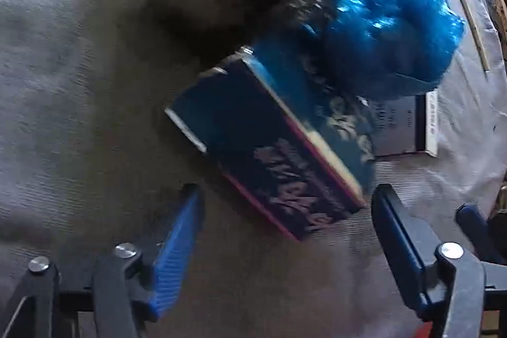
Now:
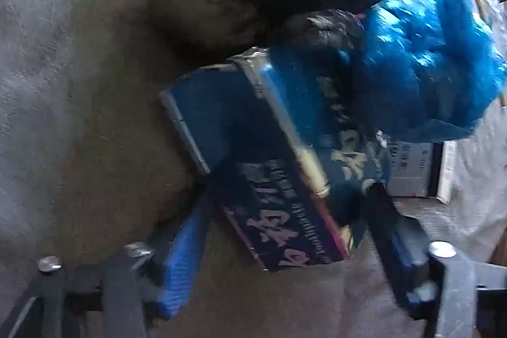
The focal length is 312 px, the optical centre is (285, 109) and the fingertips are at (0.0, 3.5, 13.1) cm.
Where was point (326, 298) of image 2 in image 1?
[336, 258]
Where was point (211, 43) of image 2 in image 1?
[208, 27]
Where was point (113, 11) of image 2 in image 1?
[119, 11]
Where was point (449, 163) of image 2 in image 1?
[433, 119]
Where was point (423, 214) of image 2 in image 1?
[417, 174]
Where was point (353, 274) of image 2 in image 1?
[358, 233]
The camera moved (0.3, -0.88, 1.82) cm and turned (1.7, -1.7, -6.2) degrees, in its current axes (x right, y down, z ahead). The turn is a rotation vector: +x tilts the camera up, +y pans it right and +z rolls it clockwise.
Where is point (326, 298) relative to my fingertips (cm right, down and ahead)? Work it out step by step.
Same point in image 1: (336, 258)
Lens distortion: too large to triangulate
Estimated depth: about 15.1 cm
Right of the camera: about 2.3 cm
Down from the camera: about 10.6 cm
Offset = (right, down, depth) - fingertips = (2.3, 10.6, 15.1) - (0.0, 3.5, 13.1) = (2.3, 7.1, 2.0) cm
Between the fingers? no
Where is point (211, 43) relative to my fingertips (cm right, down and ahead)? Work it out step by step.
Same point in image 1: (208, 27)
Lens distortion: too large to triangulate
Estimated depth: about 11.1 cm
Right of the camera = (x - centre x) * depth / focal length = (211 - 285) * 11.1 / 312 = -2.6 cm
Down from the camera = (y - centre y) * depth / focal length = (43 - 109) * 11.1 / 312 = -2.3 cm
Offset = (right, down, depth) - fingertips = (-2.6, -2.3, 11.1) - (0.0, 3.5, 13.1) = (-2.6, -5.8, -2.0) cm
Between the fingers? no
